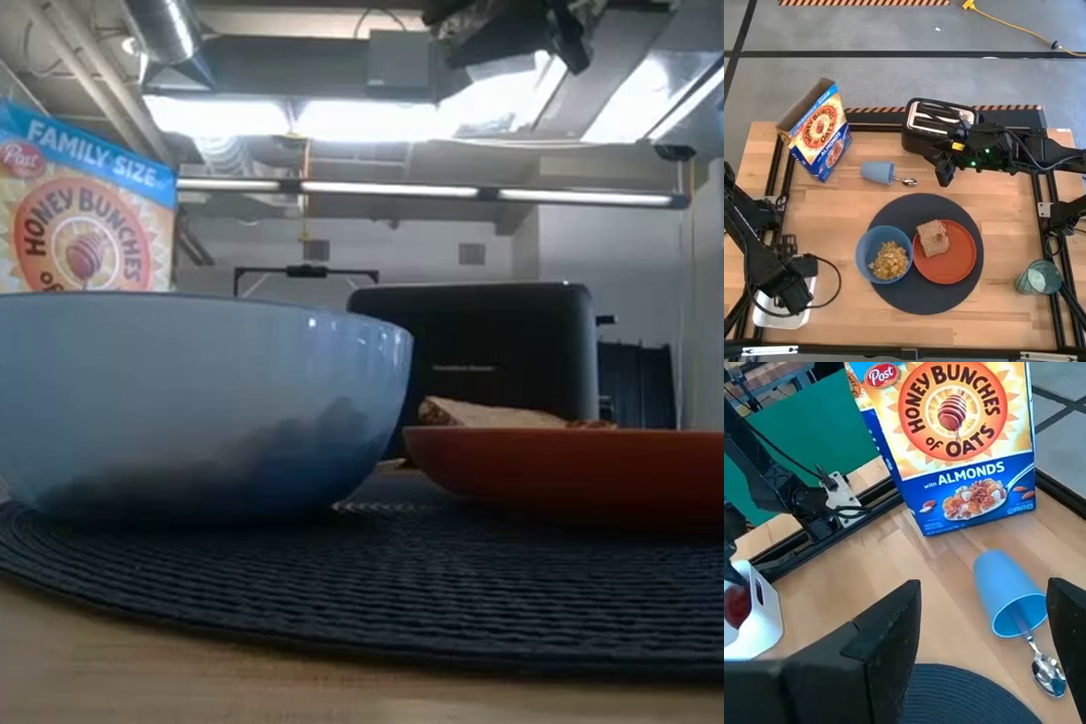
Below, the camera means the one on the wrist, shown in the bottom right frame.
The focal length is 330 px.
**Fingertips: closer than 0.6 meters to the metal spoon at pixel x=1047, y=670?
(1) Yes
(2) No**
1

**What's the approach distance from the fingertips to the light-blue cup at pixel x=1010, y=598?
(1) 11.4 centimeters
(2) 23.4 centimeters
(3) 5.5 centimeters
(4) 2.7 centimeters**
2

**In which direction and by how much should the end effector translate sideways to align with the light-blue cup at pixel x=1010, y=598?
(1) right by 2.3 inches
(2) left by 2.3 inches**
1

